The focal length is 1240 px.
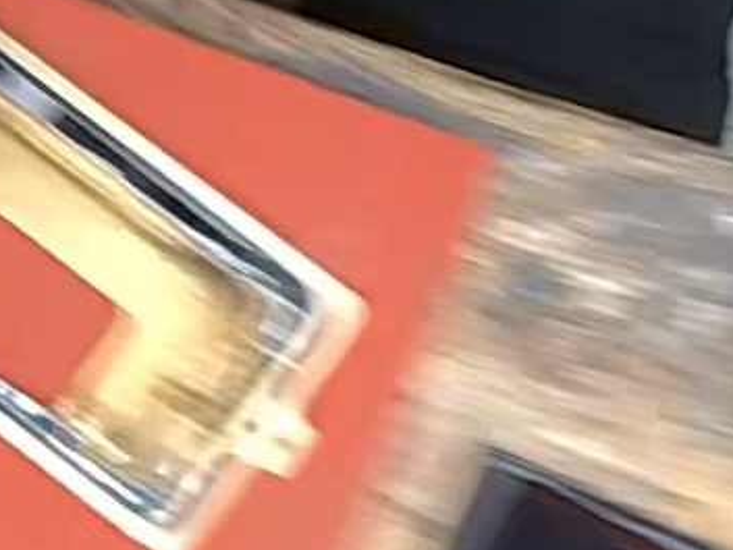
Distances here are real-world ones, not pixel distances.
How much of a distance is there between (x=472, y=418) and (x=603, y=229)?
6.3cm

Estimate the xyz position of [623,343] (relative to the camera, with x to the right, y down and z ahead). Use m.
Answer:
(0.070, 0.018, 0.347)

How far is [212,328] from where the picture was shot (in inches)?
12.97

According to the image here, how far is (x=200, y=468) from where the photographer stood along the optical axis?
326mm

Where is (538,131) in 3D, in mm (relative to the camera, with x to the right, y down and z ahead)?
(47, -39, 343)

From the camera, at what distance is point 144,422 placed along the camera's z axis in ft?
1.074

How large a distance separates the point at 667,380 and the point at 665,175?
56 millimetres

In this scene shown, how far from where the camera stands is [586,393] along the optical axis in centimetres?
34.4

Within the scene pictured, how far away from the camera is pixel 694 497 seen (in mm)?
346

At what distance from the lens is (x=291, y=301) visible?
0.328 metres

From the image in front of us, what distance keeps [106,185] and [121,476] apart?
7.7 centimetres

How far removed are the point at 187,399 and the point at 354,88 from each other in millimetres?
96

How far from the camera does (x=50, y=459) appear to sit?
32.4 cm

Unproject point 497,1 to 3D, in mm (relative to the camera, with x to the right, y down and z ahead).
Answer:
(51, -107, 482)

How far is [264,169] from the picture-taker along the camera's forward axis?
34.4 centimetres

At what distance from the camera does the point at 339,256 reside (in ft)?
1.122

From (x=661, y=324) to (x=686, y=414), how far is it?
2.5cm

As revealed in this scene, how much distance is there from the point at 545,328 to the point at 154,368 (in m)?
0.106
